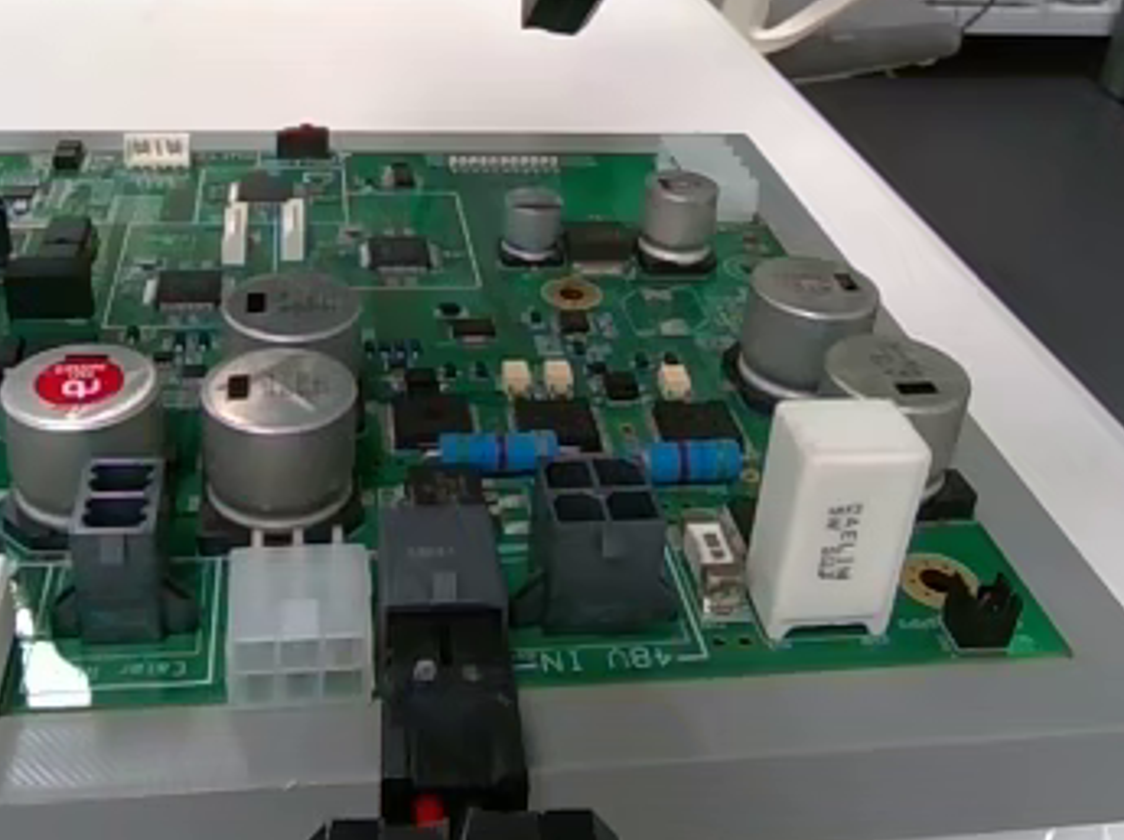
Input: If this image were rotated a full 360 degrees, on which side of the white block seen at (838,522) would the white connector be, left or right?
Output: Left
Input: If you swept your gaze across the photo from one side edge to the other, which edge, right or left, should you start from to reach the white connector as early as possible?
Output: Left
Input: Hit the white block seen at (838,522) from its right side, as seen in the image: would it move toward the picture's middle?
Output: Yes
